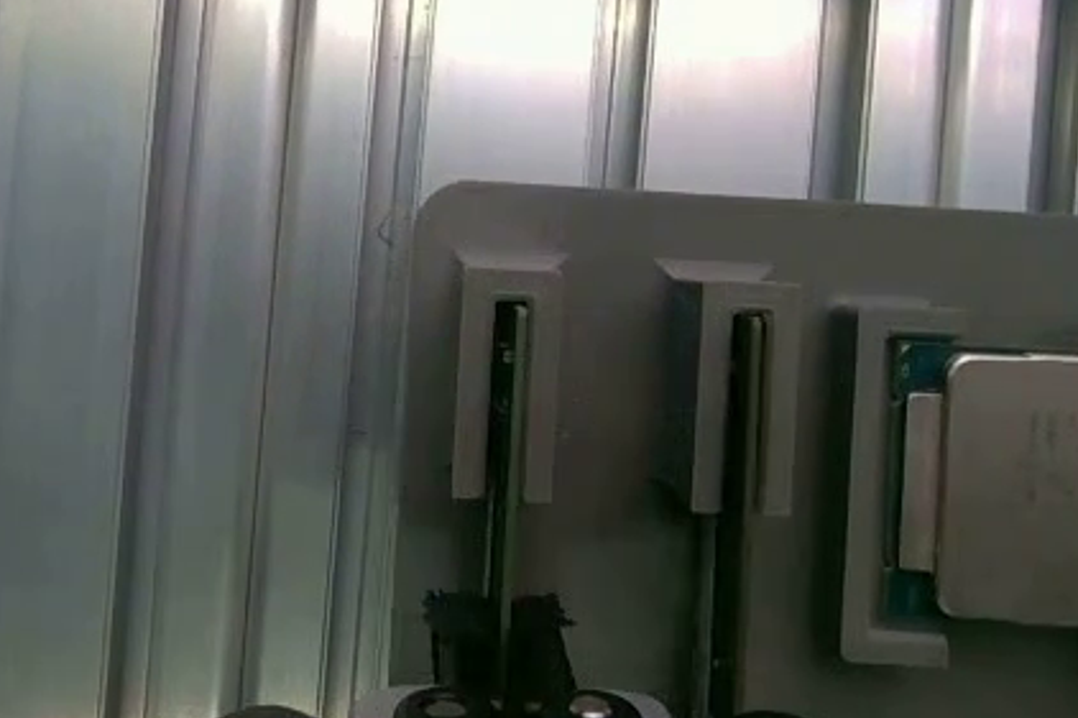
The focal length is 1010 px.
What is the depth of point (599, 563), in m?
0.171
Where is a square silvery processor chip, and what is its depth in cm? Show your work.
Pixel: (1058, 443)
Endpoints: (1054, 625), (1063, 357)
Size in the image = sqrt((1063 - 1054)^2 + (625 - 357)^2) = 268 px
Physical size ≈ 4.3 cm
Depth = focal length * physical size / size in the image = 1010 * 4.3 / 268 = 16.2 cm
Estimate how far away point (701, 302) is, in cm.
15.4
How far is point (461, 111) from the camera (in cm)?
18.2
